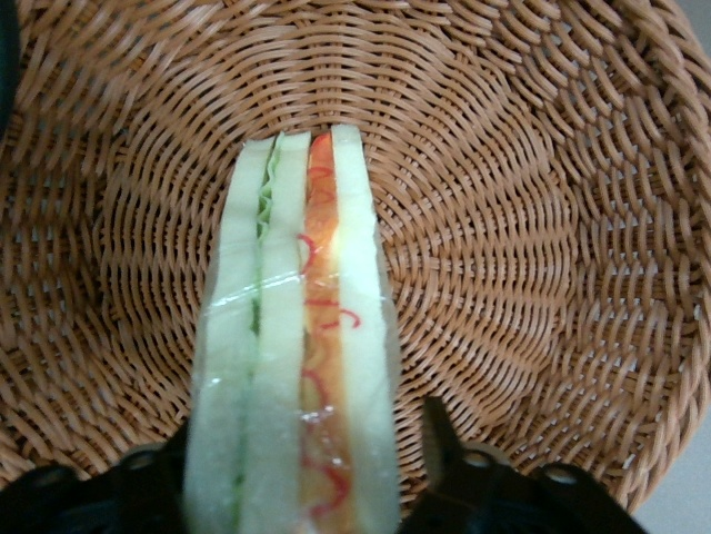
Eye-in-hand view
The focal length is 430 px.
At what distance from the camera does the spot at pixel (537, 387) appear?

The camera is 0.202 m from the spot at pixel (537, 387).

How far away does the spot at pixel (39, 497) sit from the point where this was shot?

The camera is 0.096 m from the spot at pixel (39, 497).

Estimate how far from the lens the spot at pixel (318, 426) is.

Estimated at 0.100 m.

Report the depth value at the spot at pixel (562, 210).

Maybe 0.192 m.

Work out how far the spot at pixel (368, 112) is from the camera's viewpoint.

It's 0.183 m away.

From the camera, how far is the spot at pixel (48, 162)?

The depth is 0.168 m.

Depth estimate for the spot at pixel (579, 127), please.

0.177 m from the camera.

